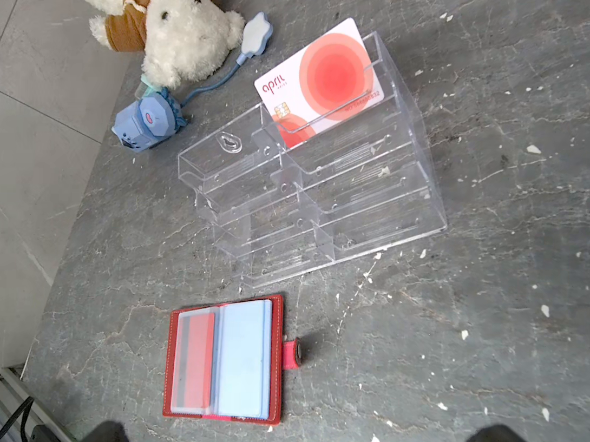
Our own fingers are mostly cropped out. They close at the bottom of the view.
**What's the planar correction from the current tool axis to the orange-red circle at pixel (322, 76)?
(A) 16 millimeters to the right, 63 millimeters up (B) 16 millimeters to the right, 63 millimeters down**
A

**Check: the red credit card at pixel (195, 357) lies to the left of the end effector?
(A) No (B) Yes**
B

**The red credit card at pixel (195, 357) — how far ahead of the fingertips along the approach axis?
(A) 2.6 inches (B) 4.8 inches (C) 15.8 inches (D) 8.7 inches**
D

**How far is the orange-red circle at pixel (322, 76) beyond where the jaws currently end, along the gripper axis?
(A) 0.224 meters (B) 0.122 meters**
A

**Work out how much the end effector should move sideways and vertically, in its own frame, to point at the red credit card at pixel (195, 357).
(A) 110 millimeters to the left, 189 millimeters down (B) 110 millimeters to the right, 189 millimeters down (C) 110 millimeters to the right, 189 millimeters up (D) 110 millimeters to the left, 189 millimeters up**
A

